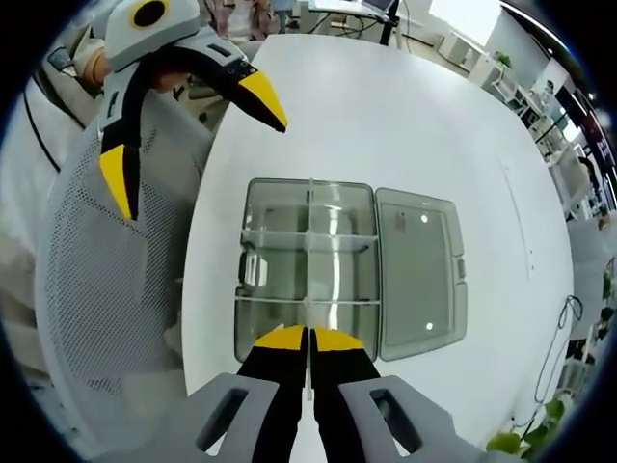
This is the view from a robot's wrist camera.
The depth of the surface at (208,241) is 205 millimeters.
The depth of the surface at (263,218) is 215 millimeters.
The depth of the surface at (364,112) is 277 millimeters.
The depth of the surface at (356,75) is 316 millimeters.
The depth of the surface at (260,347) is 78 millimeters.
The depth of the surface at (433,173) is 249 millimeters.
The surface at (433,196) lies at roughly 237 millimeters from the camera.
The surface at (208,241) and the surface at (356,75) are 410 millimeters apart.
